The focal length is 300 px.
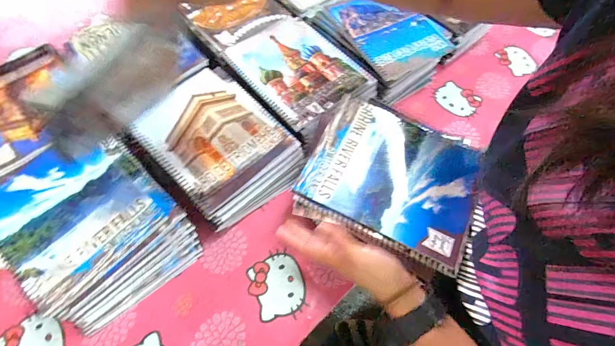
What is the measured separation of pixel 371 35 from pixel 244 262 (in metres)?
0.425

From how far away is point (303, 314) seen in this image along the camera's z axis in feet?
1.297

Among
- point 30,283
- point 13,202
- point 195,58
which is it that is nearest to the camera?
point 30,283

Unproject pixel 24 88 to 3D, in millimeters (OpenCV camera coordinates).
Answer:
(-429, -127, 457)

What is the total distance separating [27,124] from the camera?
1.363ft

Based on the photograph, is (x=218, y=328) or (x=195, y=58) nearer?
(x=218, y=328)

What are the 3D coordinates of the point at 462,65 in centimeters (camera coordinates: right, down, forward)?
(30.9, -21.5, 59.2)

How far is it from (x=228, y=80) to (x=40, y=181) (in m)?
0.278

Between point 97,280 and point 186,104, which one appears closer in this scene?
point 97,280

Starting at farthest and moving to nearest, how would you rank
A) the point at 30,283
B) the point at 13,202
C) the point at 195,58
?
the point at 195,58 > the point at 13,202 > the point at 30,283

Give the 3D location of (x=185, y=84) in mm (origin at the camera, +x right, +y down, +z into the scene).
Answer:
(-189, -137, 465)

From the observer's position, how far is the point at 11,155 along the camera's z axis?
0.395 metres

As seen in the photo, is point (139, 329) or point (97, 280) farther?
point (139, 329)

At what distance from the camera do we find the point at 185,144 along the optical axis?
0.409m

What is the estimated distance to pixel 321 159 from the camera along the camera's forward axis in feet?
1.232

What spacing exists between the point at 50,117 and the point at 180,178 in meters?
0.218

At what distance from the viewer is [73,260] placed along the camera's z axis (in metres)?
0.337

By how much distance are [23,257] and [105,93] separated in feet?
0.756

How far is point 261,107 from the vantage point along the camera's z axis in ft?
1.458

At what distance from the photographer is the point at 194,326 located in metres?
0.386

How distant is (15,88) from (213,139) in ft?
1.061

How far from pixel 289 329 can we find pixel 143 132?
0.329m

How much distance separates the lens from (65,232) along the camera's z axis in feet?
1.155
